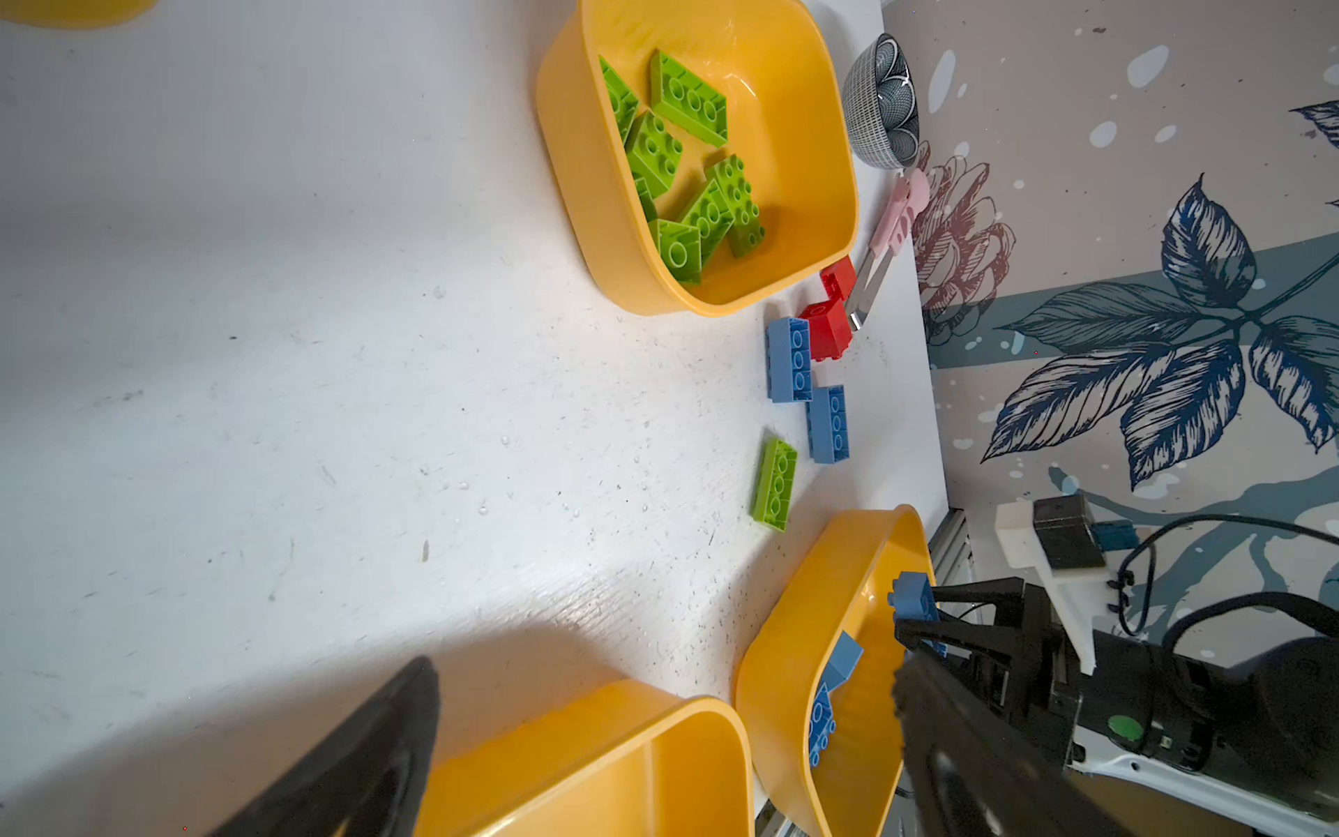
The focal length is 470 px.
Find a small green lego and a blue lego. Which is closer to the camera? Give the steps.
Small green lego: pixel (653, 149), depth ≈ 27.4 cm
Blue lego: pixel (788, 333), depth ≈ 37.2 cm
Compare the depths: 27.4 < 37.2
Closer: small green lego
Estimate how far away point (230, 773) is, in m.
0.16
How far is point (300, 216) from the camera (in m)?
0.18
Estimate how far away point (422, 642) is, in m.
0.20
